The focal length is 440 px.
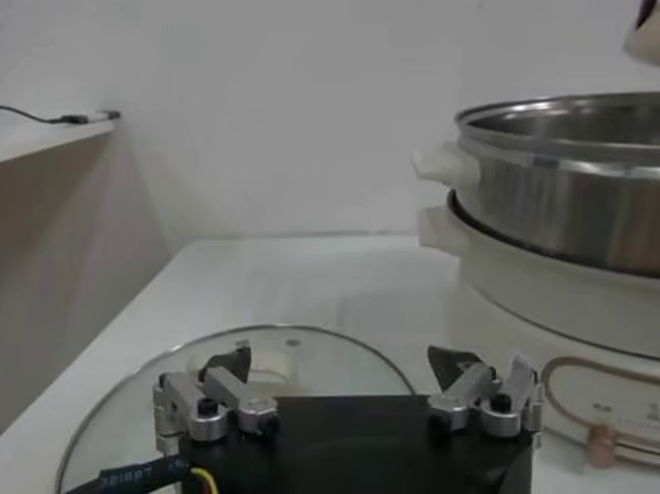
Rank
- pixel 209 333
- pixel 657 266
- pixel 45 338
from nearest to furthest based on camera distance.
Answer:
pixel 657 266 < pixel 209 333 < pixel 45 338

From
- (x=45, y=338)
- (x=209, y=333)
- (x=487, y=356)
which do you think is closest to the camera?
(x=487, y=356)

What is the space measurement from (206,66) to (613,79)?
0.576 meters

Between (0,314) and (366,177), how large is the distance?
2.521 ft

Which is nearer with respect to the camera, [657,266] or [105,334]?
[657,266]

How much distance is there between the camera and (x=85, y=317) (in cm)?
83.6

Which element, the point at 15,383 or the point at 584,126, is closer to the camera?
the point at 584,126

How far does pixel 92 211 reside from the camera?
2.476 ft

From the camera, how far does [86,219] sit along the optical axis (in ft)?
2.496

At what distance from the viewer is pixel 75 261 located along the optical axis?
0.792 m

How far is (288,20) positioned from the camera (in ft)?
2.039

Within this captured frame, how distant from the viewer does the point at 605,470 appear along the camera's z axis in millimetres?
305

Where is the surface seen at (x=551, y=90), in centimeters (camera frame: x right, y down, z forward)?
(31.1, -21.9, 62.6)

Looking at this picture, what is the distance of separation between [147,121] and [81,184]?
16.9cm

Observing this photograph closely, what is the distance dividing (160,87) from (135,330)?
1.259ft

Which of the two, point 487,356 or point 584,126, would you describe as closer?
point 487,356

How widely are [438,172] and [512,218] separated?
0.210 ft

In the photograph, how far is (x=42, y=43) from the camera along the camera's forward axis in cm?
66.2

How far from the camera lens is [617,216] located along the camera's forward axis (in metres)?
0.249

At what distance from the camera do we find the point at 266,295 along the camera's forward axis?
0.561 meters

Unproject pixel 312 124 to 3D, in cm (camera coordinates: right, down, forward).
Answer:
(-2.7, -18.7, 67.4)

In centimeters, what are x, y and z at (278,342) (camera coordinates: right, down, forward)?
(-5.3, 9.9, 45.3)

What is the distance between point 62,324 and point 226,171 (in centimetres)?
47.1
